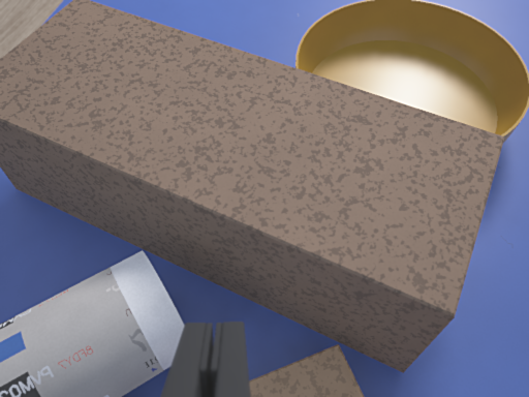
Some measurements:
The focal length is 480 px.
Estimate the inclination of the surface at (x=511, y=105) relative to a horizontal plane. About 74°.
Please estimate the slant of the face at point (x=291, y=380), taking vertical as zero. About 90°.
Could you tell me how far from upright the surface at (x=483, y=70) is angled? About 28°.
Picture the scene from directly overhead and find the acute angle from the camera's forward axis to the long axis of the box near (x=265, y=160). About 64°.
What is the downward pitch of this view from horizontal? About 55°.
